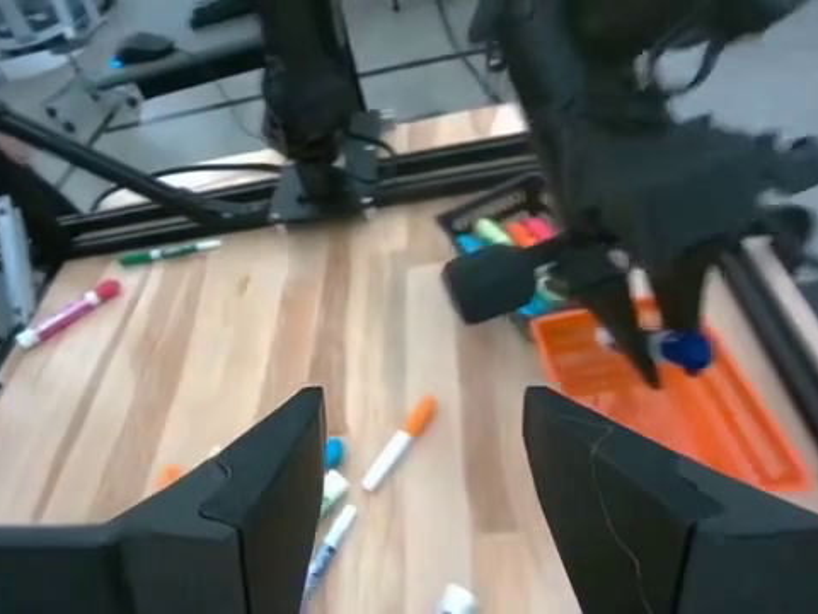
Q1. fingers to the blue marker at <322, 568> how far
Use inches. Just the number.
A1. 12.2

Q2. Before approaching the orange basket at <704, 417>, how far must I move horizontally and vertically to be lined up? Use inches. Just the number. Count right and down as positive.
A2. [+8.5, +5.6]

Q3. From the camera, how far is the orange basket at <704, 417>? Use inches. Just the number.
A3. 14.6

